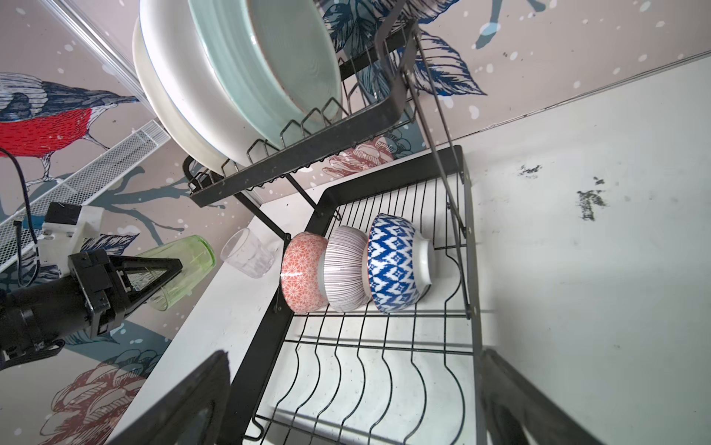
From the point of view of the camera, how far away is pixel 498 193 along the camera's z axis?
0.380 m

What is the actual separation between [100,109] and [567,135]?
99.8 centimetres

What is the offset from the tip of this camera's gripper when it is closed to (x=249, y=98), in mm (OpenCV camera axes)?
(-81, -138, 101)

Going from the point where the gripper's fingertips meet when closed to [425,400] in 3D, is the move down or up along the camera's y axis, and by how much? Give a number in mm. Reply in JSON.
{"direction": "down", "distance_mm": 122}

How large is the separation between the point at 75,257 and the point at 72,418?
52.4cm

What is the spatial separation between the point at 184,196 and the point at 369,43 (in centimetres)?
65.3

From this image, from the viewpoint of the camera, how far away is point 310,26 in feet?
0.861

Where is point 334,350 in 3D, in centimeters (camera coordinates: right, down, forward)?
(-2.7, 16.6, 33.5)

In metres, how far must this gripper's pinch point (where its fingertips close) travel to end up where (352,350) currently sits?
0.252

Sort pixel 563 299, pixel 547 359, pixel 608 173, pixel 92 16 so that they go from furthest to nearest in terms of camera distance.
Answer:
pixel 92 16 > pixel 608 173 > pixel 563 299 > pixel 547 359

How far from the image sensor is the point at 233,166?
0.866ft

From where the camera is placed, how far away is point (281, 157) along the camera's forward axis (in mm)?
211

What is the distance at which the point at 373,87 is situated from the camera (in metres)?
0.547

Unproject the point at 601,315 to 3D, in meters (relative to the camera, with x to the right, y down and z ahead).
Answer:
(0.229, 0.084, 0.230)

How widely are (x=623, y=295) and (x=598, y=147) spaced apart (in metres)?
0.209

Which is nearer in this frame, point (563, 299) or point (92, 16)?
point (563, 299)

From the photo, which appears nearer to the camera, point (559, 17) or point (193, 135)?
point (193, 135)

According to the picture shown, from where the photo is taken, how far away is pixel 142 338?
2.036 feet

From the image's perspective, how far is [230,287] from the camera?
629 mm

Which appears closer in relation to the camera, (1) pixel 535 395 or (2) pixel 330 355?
(1) pixel 535 395

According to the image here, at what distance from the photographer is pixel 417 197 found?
44.7cm

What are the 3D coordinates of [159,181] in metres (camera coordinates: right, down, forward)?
(-0.551, -0.100, 0.704)

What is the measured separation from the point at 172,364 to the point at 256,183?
1.771 ft

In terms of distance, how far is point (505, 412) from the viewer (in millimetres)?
76

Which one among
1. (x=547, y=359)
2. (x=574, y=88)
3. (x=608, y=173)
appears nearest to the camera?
(x=547, y=359)

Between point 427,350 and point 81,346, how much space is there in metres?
0.735

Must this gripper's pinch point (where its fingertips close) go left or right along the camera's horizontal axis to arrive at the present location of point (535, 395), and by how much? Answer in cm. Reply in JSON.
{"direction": "right", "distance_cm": 5.0}
